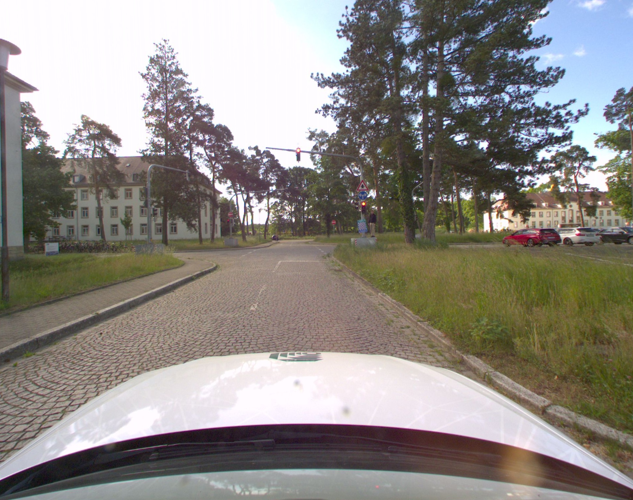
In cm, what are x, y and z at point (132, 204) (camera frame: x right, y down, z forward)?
(-3629, -884, 5868)

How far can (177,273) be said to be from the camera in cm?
1211

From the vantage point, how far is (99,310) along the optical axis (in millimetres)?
6253

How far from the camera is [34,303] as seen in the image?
6.41 m

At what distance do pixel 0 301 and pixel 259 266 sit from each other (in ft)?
32.5

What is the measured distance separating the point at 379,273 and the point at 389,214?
42.1 m

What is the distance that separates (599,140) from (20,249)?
96926mm

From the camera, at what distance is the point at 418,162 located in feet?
81.3

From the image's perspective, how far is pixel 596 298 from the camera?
5200 millimetres

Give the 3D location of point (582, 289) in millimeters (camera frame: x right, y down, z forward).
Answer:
(4390, 632, 5701)

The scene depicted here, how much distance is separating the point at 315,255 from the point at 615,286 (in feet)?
56.1

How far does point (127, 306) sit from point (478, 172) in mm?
23994

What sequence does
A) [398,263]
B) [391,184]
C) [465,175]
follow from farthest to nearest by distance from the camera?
[391,184] → [465,175] → [398,263]

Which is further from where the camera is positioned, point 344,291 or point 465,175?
point 465,175

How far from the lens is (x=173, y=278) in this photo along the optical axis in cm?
1092

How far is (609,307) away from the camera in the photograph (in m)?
4.70

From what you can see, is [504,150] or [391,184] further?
[391,184]

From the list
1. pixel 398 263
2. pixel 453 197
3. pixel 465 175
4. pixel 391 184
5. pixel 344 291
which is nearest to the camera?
pixel 344 291

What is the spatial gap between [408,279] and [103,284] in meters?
8.44

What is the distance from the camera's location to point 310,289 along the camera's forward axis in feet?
29.0

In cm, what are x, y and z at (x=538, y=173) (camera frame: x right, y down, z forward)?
(1346, -466, 2033)

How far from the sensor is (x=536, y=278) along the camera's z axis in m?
6.71

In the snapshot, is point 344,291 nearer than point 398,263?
Yes
